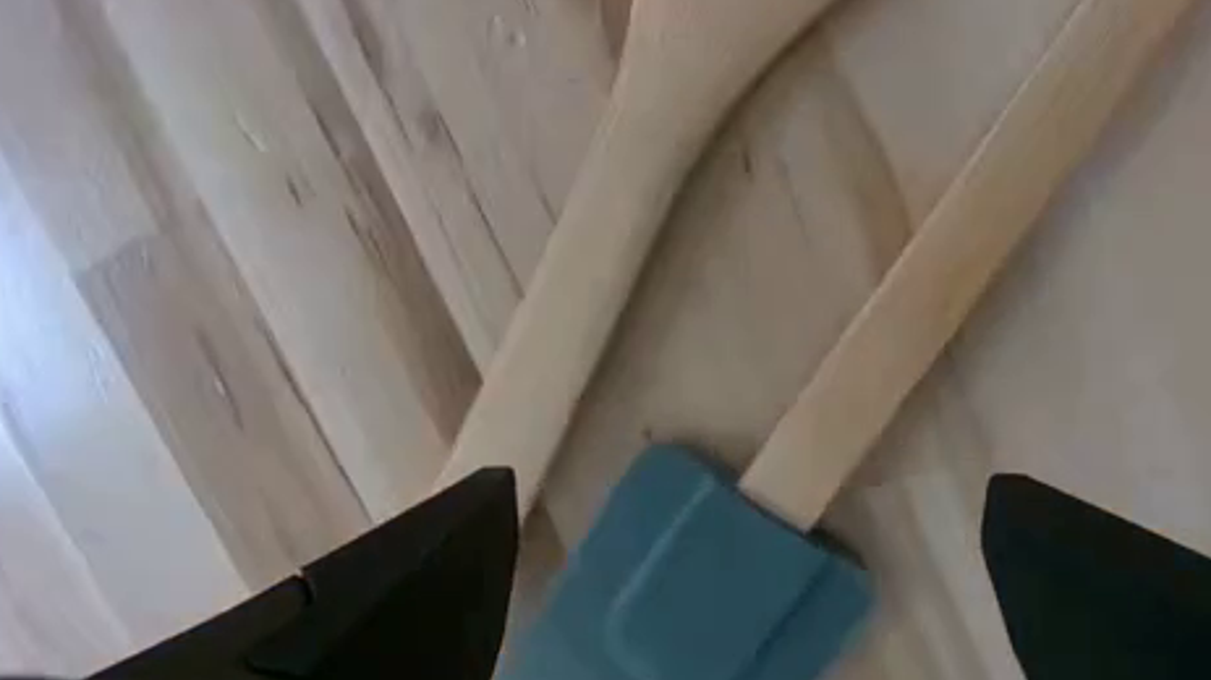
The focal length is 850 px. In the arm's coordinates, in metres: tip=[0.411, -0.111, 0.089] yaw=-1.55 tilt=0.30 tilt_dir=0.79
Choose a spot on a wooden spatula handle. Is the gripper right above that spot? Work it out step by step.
Wooden spatula handle: at (1034, 147)
Going straight down, the gripper lands at: (797, 424)
Gap right in the picture ≈ 0.043 m
Gap up in the picture ≈ 0.054 m
Picture right, in the arm's axes = (cos(yaw), sin(yaw)) = (cos(-1.55), sin(-1.55)) = (0.021, -1.000)
Picture up, in the arm's axes = (-sin(yaw), cos(yaw)) = (1.000, 0.021)
Move = gap right × picture right + gap up × picture up = 0.043 × (0.021, -1.000) + 0.054 × (1.000, 0.021) = (0.055, -0.042) m
Goal = tip + move = (0.411, -0.111) + (0.055, -0.042) = (0.466, -0.153) m
Length of the move = √(0.055² + (-0.042)²) = 0.069 m
Lined up (within 0.02 m)? 0.069 ≥ 0.02, so no
